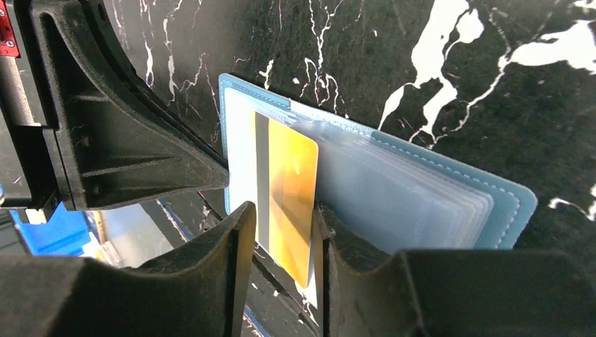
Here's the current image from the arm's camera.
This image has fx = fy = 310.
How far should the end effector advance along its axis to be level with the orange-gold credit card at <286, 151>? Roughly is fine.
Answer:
2 cm.
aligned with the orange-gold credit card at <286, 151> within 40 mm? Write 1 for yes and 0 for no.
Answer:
1
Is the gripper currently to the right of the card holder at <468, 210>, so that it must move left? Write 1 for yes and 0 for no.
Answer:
0
